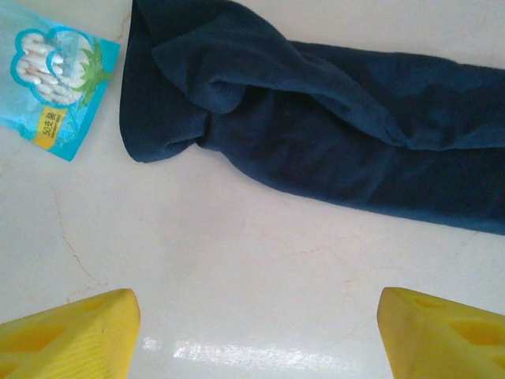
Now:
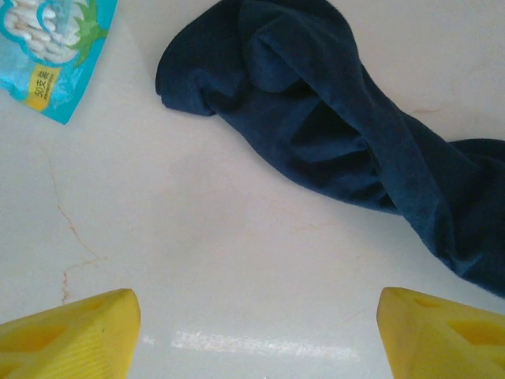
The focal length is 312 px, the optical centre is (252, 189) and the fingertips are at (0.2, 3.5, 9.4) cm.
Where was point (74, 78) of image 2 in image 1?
[79, 117]
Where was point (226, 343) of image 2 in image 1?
[227, 353]
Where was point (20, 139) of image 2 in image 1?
[28, 174]
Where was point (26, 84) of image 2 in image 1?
[35, 125]
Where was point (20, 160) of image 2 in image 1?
[28, 194]
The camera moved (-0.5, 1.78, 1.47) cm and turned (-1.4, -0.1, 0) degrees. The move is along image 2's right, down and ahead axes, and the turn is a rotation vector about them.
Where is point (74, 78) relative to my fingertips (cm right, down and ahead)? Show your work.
Match in image 1: (79, 117)
Lens distortion: small
Without the rotation = (79, 117) rotated by (1.4, 0.1, 0) degrees = (79, 109)
Shift in y = 109 − 78 = 31 px
Pixels from centre = 109 − 189 = -80 px
Depth = (focal length × move down − pixels from centre × move ahead) / shift = (312 × 1.78 − (-80) × 1.47) / 31 = (555.36 − (-117.6)) / 31 = 672.96 / 31 = 21.7 cm
Right of the camera ≈ -12.6 cm
Down from the camera ≈ -7.8 cm
From the fingertips = (right, down, depth) − fingertips = (-12.6, -7.8, 21.7) − (0.2, 3.5, 9.4) = (-12.8, -11.3, 12.3) cm
Would closing now pinch that exact spot? no
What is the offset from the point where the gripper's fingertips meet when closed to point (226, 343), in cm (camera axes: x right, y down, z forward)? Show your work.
Match in image 1: (227, 353)
Lens distortion: too large to triangulate
Depth ≈ 25.1 cm
Right of the camera = (x − centre x) × depth / focal length = (226 − 252) × 25.1 / 312 = -2.1 cm
Down from the camera = (y − centre y) × depth / focal length = (343 − 189) × 25.1 / 312 = 12.4 cm
From the fingertips = (right, down, depth) − fingertips = (-2.1, 12.4, 25.1) − (0.2, 3.5, 9.4) = (-2.3, 8.9, 15.7) cm
Would closing now pinch that exact spot? no
